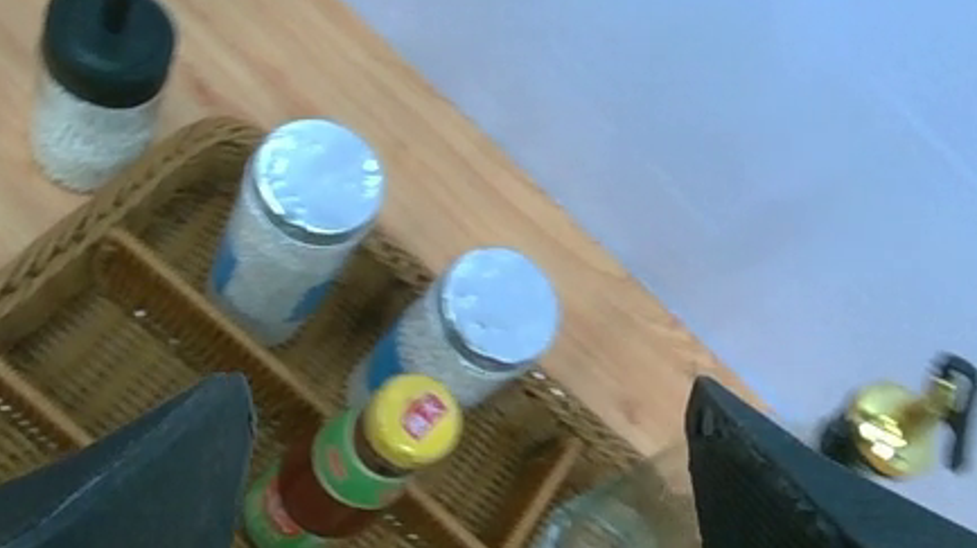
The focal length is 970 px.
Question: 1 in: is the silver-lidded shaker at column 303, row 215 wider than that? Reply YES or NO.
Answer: YES

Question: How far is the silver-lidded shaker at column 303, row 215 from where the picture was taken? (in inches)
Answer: Looks like 16.2 in.

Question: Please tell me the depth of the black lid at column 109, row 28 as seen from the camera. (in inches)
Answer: Its depth is about 18.0 in.

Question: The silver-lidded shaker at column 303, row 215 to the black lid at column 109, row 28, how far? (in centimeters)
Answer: Somewhere around 14.5 cm.

